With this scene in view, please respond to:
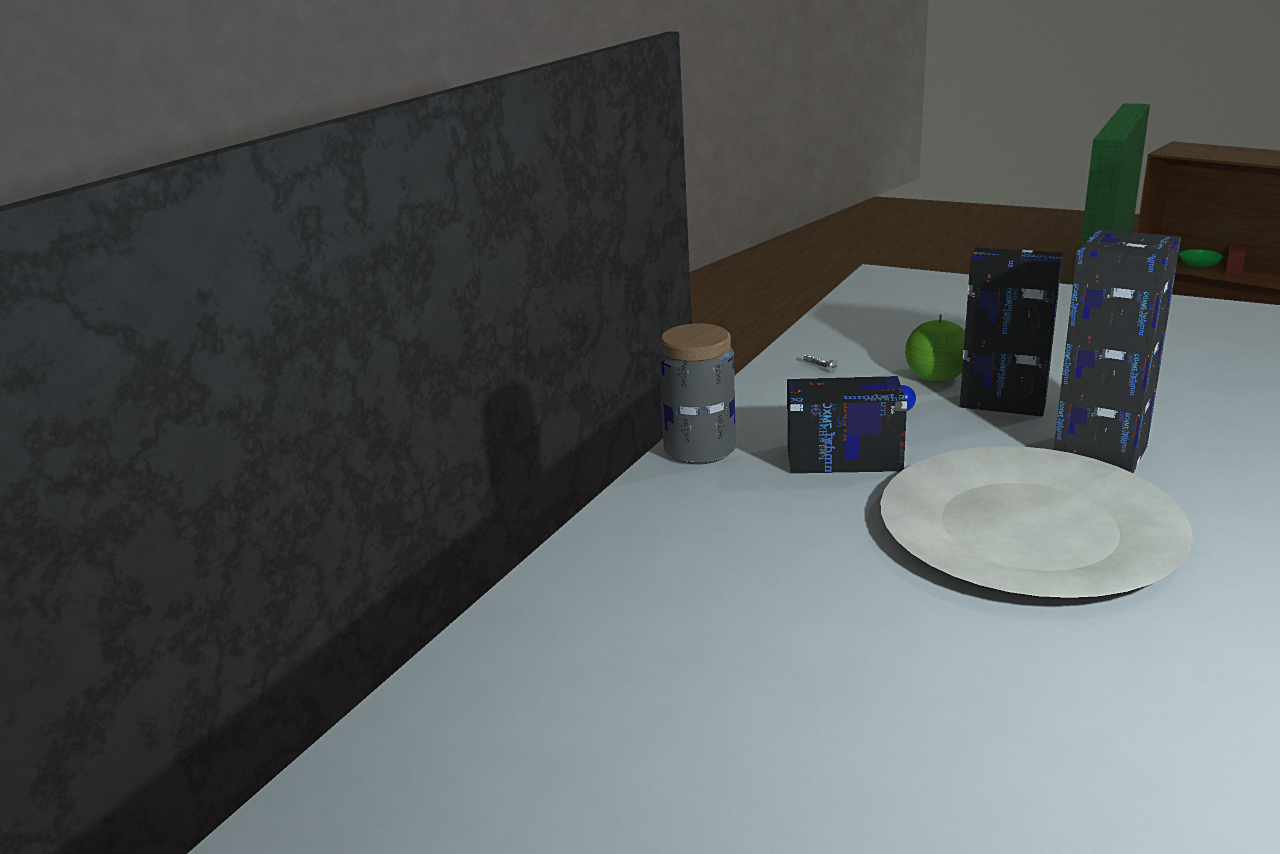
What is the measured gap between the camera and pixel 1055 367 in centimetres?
129.4

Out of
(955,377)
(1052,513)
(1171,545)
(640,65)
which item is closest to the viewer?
(1171,545)

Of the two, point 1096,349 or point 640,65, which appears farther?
point 640,65

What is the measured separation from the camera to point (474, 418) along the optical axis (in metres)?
1.406

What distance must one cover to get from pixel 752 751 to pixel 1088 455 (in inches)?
20.51

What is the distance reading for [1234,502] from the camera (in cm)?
99.4

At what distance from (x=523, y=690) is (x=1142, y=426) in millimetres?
649

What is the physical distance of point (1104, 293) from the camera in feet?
3.244

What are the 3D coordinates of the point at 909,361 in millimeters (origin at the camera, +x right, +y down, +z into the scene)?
(318, -77, 1267)

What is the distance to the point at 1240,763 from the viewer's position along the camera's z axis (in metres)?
0.705

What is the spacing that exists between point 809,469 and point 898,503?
11.6cm

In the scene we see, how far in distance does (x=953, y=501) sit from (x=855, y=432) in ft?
0.384

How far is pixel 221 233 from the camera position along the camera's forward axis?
1013 mm

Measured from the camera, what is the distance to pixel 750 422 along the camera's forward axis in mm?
1210

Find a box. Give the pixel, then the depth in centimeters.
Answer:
[1009, 330], 115.1 centimeters

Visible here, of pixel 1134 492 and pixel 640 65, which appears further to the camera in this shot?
pixel 640 65

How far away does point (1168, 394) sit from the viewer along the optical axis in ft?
3.962

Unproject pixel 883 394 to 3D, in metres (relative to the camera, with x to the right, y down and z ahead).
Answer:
(0.243, -0.032, 1.071)

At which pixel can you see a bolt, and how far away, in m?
[828,365], 1.315 m
